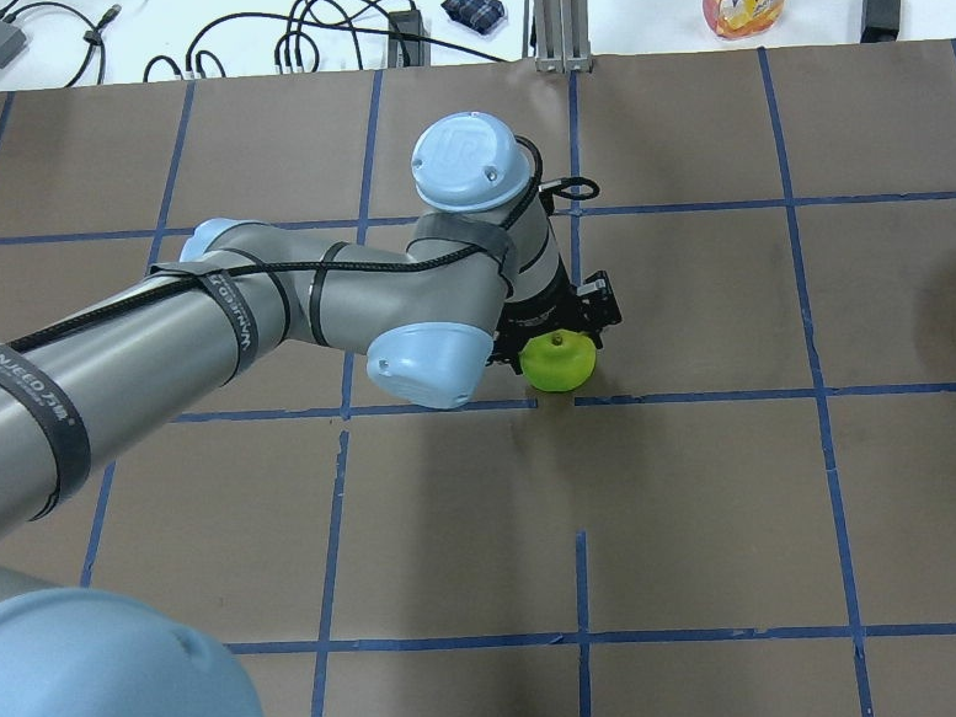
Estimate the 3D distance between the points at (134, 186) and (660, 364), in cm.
67.1
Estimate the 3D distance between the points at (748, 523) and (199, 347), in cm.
53.0
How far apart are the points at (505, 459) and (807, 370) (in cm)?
32.4
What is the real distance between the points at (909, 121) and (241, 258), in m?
0.800
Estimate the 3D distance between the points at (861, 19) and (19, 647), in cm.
124.4
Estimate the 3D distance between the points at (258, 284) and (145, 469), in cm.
42.0
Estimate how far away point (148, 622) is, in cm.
26.5
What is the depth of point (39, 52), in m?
1.248
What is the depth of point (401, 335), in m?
0.552
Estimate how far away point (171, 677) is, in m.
0.254
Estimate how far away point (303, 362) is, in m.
0.918
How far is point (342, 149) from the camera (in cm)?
104.1
